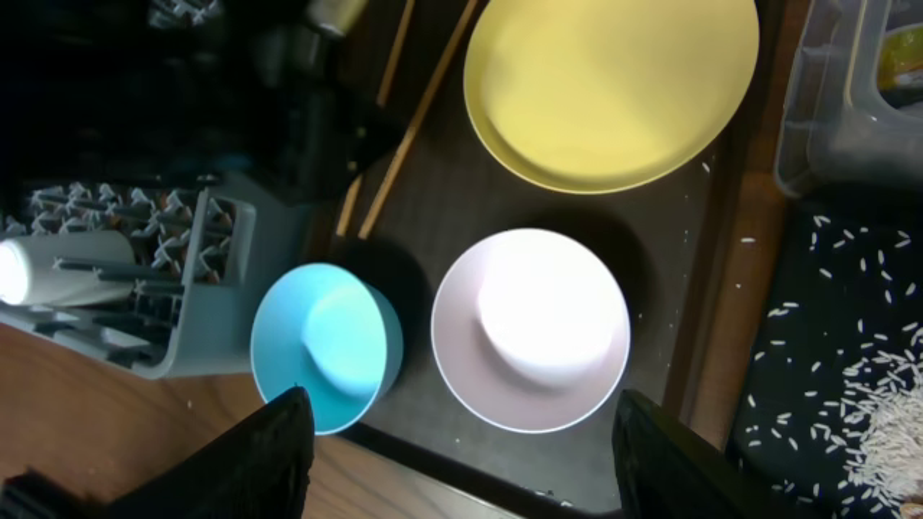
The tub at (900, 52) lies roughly 0.300 meters from the fingertips.
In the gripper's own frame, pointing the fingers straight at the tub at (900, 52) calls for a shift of 0.224 meters right and 0.068 meters up.
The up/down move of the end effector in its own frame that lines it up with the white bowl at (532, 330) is 0.104 meters down.
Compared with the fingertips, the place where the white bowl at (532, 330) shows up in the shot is higher.
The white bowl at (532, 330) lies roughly 0.225 meters from the fingertips.
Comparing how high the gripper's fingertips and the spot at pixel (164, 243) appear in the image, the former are lower.
